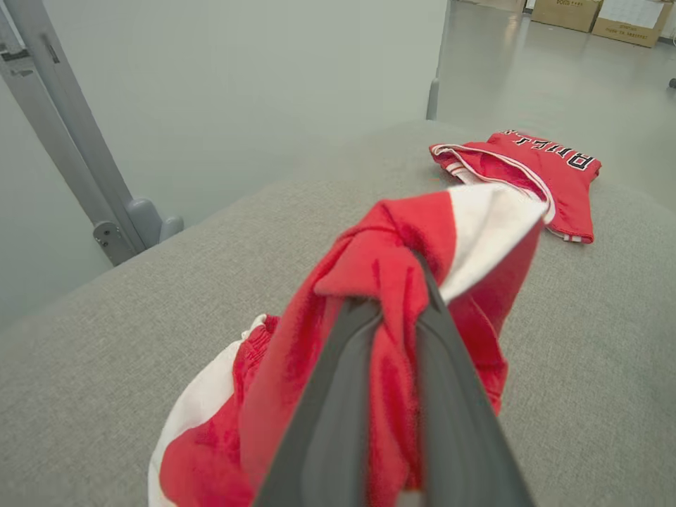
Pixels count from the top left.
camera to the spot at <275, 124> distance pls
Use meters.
around 0.68 meters
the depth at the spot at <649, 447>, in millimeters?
around 194 millimeters
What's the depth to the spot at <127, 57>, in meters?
around 0.46 meters
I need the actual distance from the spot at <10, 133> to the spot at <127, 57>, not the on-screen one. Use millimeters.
around 163 millimeters
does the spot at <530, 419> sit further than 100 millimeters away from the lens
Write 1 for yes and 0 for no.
1
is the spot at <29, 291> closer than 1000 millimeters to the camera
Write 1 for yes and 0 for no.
1
